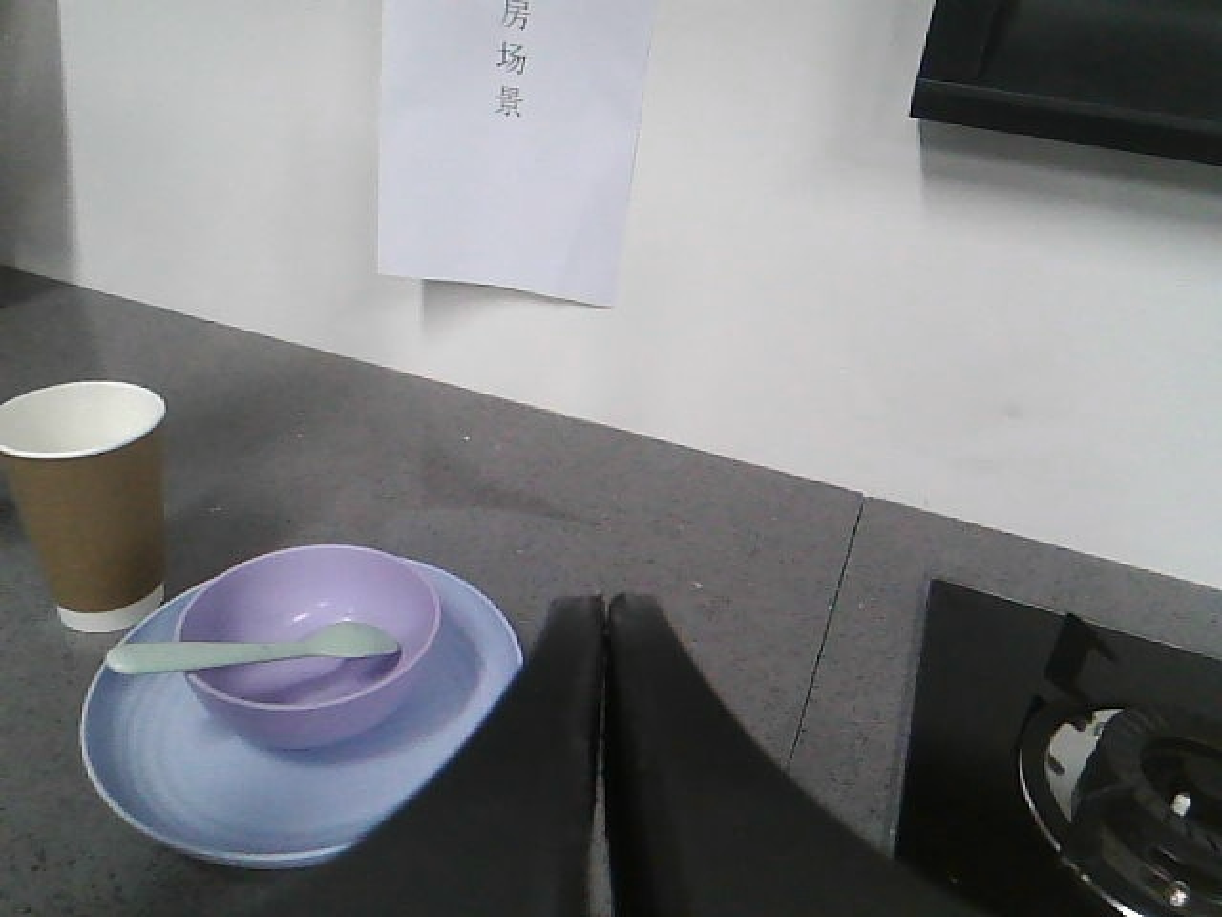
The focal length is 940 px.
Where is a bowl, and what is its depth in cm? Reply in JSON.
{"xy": [277, 597], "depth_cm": 55.2}
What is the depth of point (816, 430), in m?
0.78
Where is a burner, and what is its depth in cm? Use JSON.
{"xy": [1121, 782], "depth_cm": 47.9}
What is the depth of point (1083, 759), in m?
0.53
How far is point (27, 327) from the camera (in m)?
0.91
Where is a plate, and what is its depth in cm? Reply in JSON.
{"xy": [226, 801], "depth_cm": 45.5}
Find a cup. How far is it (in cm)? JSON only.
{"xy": [104, 495], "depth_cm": 50.7}
